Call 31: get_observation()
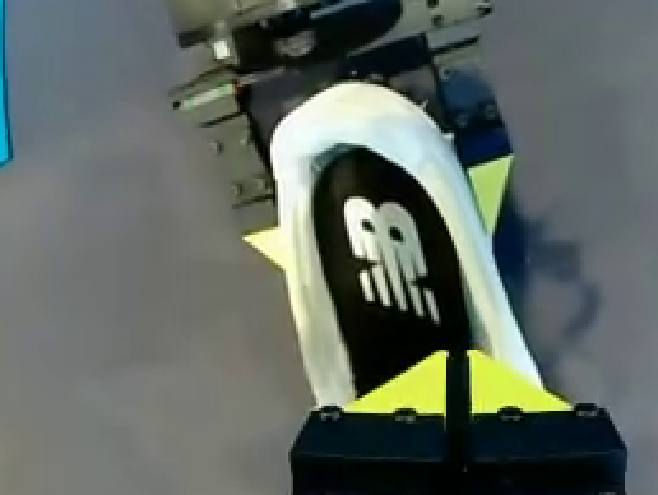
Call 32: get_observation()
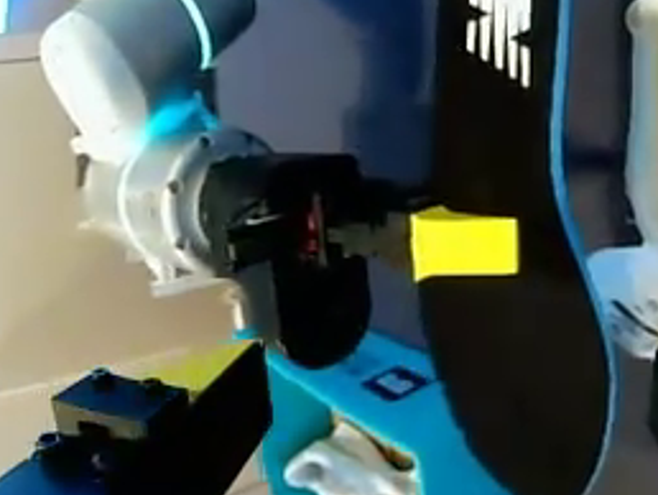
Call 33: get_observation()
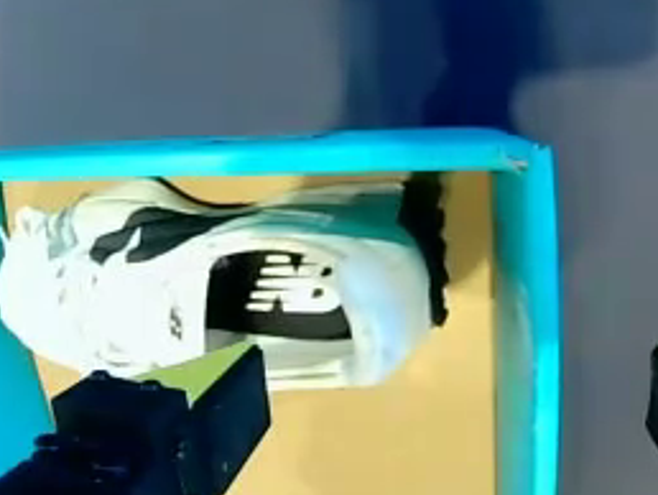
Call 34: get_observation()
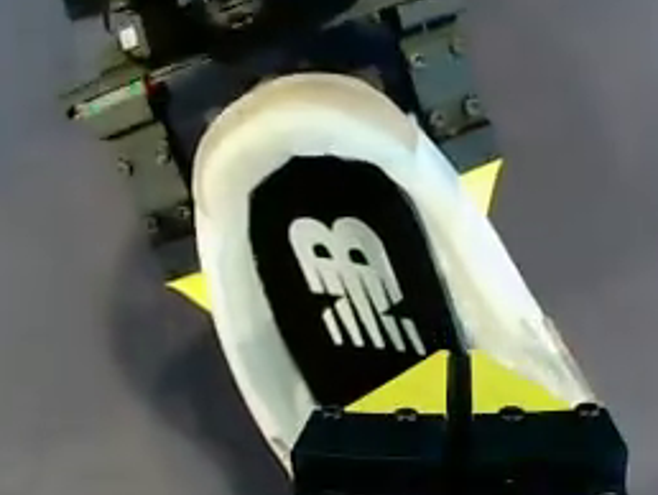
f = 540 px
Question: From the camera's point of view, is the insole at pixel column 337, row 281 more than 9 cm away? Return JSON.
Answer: {"estimate": true}

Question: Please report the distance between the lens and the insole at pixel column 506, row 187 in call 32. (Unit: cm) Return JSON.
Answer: {"estimate_cm": 19.3}

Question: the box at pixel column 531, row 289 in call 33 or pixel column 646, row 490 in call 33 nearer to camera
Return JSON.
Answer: {"estimate": "box at pixel column 531, row 289 in call 33"}

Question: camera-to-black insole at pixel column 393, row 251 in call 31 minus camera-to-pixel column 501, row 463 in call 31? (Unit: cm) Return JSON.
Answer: {"estimate_cm": 15.4}

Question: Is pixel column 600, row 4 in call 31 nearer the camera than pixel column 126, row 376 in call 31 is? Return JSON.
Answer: {"estimate": true}

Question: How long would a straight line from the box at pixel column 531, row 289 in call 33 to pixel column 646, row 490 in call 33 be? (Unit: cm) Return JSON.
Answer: {"estimate_cm": 28.4}

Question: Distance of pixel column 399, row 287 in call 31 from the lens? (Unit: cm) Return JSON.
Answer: {"estimate_cm": 23.2}

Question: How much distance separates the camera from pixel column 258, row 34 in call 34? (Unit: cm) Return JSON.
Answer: {"estimate_cm": 14.2}

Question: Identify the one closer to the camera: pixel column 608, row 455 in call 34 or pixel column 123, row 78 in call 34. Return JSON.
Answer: {"estimate": "pixel column 608, row 455 in call 34"}

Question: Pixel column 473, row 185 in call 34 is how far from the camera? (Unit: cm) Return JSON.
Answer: {"estimate_cm": 16.6}

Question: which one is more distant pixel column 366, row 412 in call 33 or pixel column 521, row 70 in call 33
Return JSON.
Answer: {"estimate": "pixel column 366, row 412 in call 33"}

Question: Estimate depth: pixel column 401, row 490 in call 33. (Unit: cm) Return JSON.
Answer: {"estimate_cm": 34.9}

